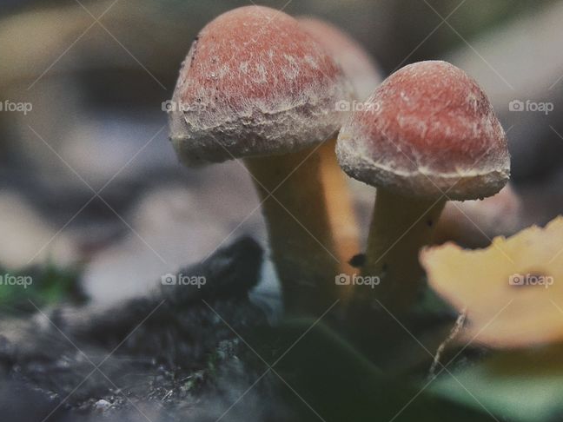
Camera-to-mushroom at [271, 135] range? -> 11.2 centimeters.
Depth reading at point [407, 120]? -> 10.4 centimeters.
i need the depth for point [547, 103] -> 14.0 centimeters.
